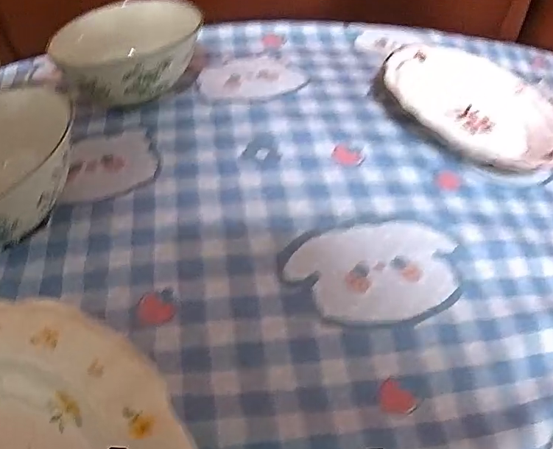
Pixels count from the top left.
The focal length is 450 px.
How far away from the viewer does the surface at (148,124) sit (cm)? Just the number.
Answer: 35.2
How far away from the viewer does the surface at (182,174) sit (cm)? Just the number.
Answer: 31.5
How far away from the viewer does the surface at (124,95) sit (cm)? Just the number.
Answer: 32.4
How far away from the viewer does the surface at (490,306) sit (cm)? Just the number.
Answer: 26.2
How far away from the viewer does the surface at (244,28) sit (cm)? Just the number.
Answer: 45.7
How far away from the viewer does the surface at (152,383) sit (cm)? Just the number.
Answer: 17.6
